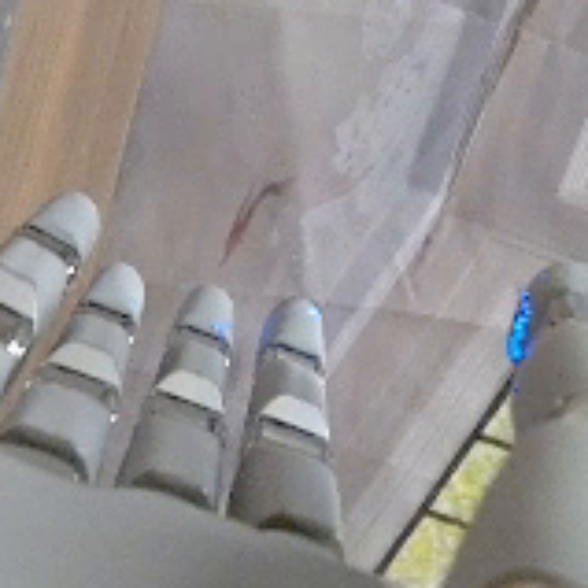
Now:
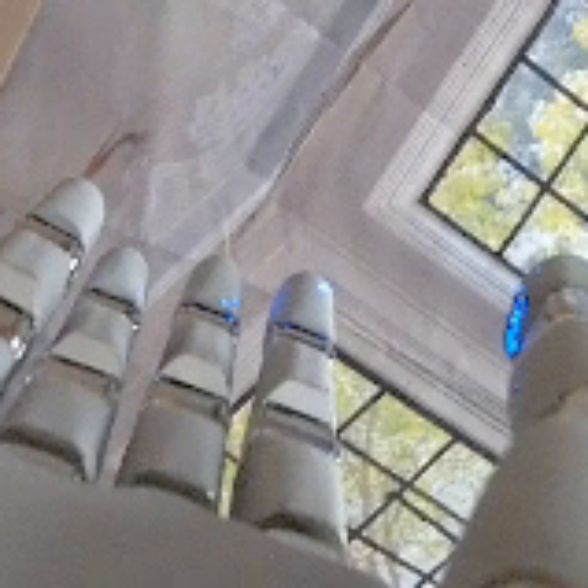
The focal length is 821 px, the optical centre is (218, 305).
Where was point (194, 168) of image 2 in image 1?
[350, 203]
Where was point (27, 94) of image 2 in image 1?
[146, 174]
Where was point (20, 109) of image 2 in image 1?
[141, 192]
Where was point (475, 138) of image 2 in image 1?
out of view
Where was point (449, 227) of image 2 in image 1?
out of view
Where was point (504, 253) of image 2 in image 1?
out of view
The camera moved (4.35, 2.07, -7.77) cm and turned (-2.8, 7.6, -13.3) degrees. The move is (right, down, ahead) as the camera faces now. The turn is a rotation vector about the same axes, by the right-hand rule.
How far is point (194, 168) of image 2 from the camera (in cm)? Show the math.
Same point in image 1: (350, 203)
Lens distortion: small, but non-square pixels can throw off triangulation
Depth ≈ 57.4 cm
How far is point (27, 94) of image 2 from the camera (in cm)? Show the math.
Same point in image 1: (146, 174)
Lens distortion: small, but non-square pixels can throw off triangulation
Depth ≈ 56.9 cm
